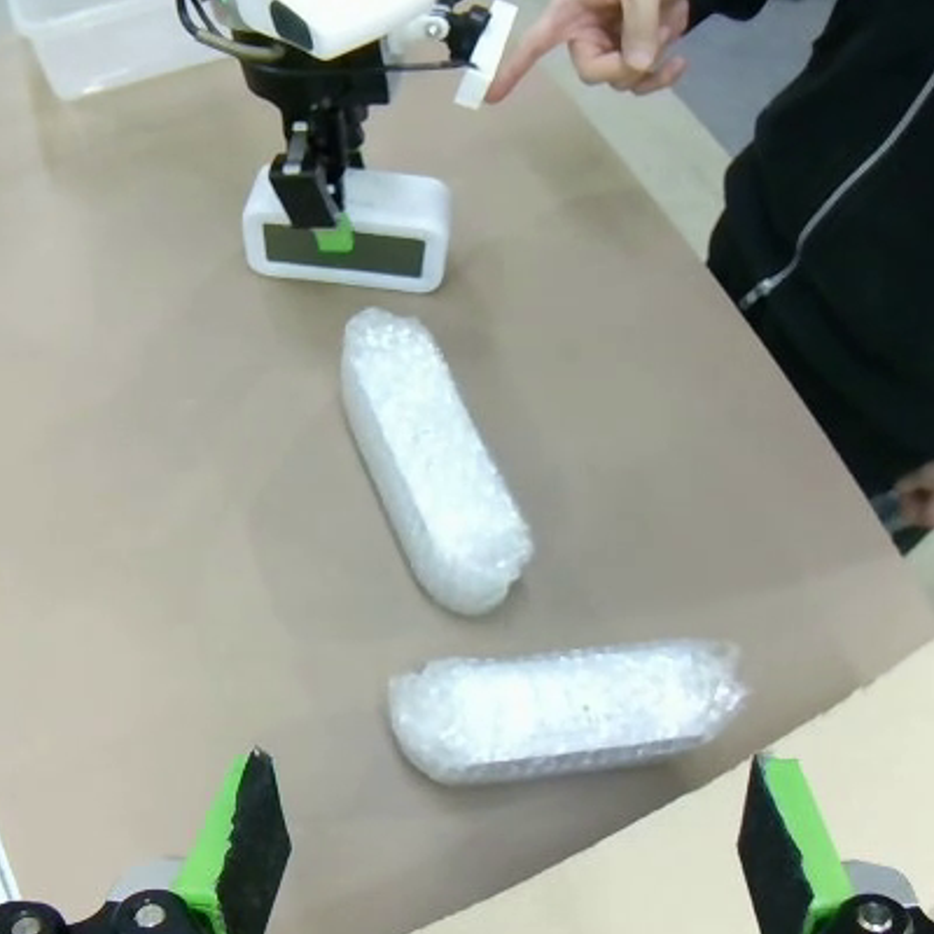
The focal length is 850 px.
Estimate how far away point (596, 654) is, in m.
0.41
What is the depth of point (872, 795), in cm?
35.2
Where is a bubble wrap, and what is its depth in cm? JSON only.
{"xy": [437, 482], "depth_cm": 43.6}
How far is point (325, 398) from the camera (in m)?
0.54
